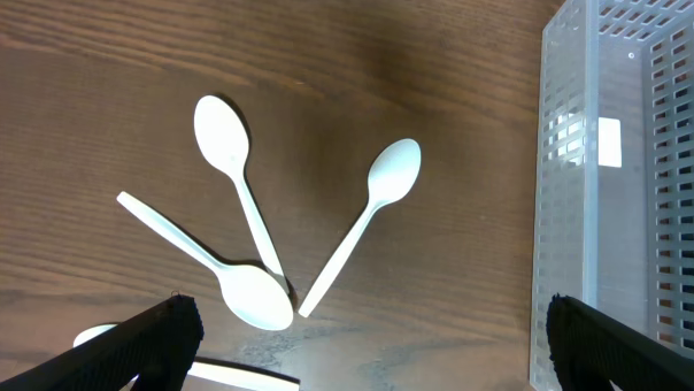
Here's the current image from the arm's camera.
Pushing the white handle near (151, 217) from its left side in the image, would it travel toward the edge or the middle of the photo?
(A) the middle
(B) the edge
A
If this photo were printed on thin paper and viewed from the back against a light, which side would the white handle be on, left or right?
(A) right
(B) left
A
